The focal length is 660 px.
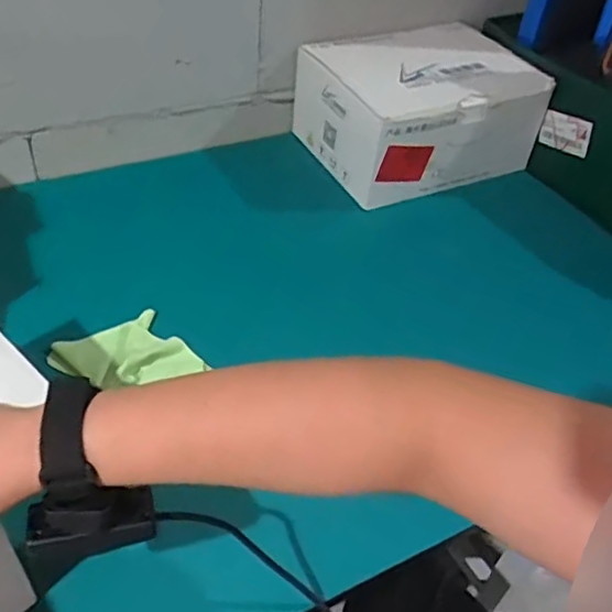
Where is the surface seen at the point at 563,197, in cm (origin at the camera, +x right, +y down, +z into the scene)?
(34.4, -14.5, 87.7)

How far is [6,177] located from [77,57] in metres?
0.170

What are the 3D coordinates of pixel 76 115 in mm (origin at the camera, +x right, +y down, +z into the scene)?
(-278, -232, 795)

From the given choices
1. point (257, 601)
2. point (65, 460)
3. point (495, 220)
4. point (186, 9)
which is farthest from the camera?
point (495, 220)

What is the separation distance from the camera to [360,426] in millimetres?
343

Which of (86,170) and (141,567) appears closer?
(141,567)

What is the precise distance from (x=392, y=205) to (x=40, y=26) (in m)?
0.447

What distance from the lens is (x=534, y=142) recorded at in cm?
85.9

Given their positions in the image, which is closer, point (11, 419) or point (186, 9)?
point (11, 419)

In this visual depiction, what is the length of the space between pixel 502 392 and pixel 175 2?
0.613 metres

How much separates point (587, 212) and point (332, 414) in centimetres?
66.9

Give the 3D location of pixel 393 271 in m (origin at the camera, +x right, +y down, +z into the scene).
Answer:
(0.120, -0.048, 0.903)

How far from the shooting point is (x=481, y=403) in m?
0.337

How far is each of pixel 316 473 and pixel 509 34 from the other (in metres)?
0.800

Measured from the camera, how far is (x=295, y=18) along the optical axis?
0.859m

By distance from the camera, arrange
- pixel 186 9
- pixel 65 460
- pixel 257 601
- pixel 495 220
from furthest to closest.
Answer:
pixel 495 220, pixel 186 9, pixel 257 601, pixel 65 460

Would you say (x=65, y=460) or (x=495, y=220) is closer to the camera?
(x=65, y=460)

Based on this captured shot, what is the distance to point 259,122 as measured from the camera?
3.074 ft

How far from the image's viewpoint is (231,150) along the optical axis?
896mm

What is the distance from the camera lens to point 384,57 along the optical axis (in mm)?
815

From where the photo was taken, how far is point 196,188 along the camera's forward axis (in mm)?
857

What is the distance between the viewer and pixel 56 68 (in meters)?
0.745

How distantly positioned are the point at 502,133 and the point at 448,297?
0.233 meters
